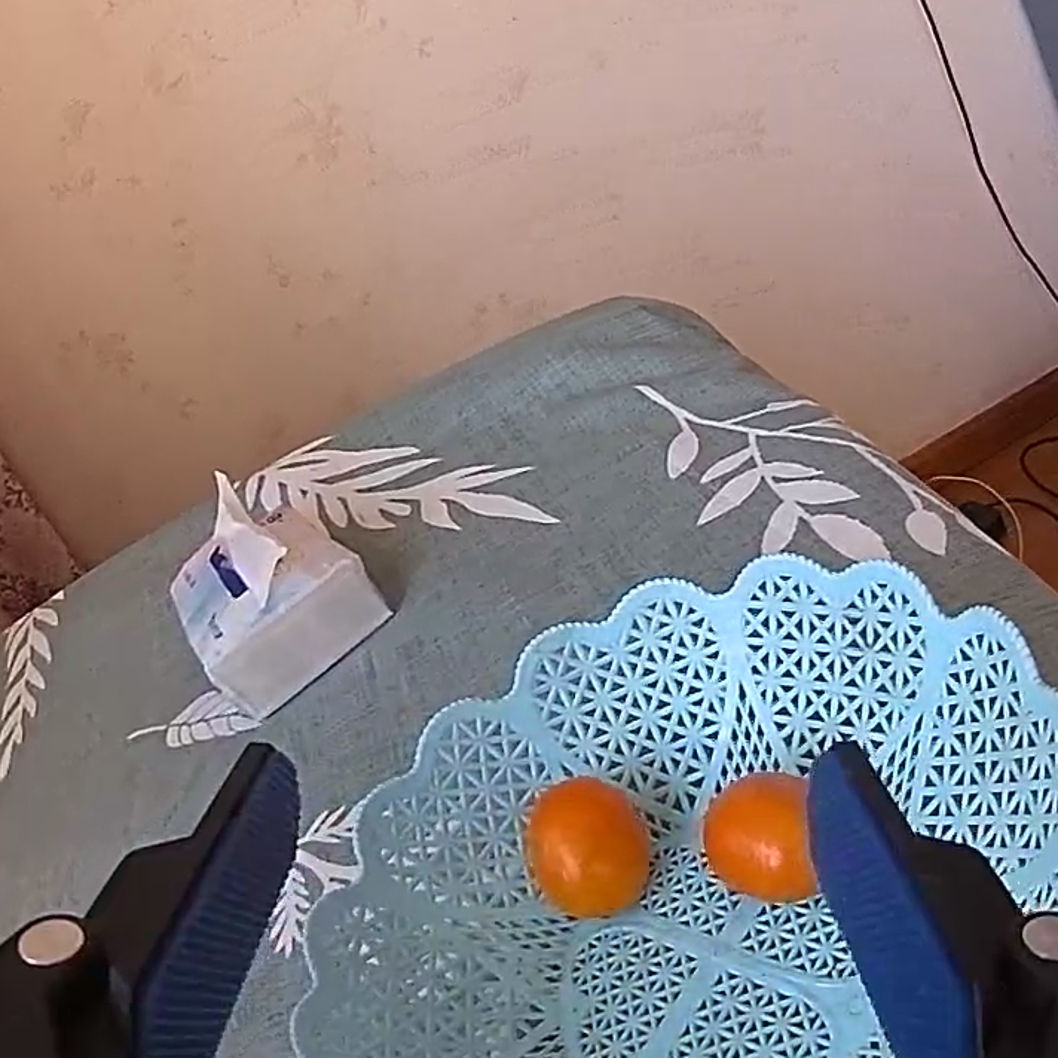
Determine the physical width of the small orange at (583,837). 37 mm.
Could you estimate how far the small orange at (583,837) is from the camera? 253 mm.
